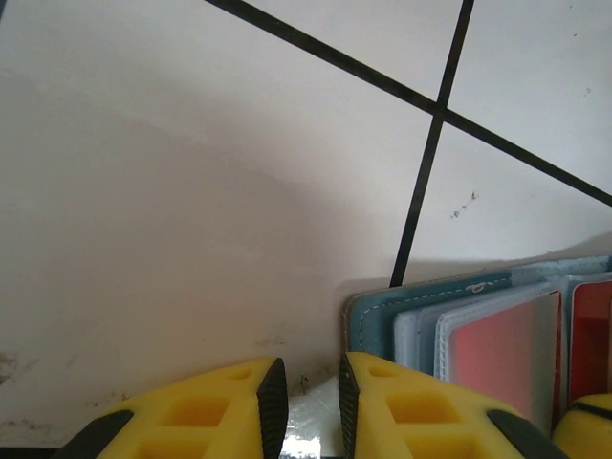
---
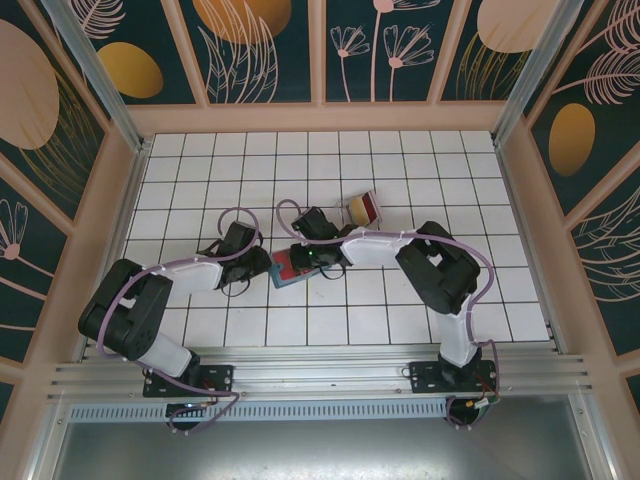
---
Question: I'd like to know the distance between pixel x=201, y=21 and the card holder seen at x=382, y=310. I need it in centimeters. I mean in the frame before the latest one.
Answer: 8 centimeters.

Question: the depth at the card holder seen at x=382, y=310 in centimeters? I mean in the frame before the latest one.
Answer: 9 centimeters.

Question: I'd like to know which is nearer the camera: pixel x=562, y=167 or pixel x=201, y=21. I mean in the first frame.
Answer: Pixel x=201, y=21.

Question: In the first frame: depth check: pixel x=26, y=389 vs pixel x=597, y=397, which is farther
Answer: Pixel x=597, y=397.

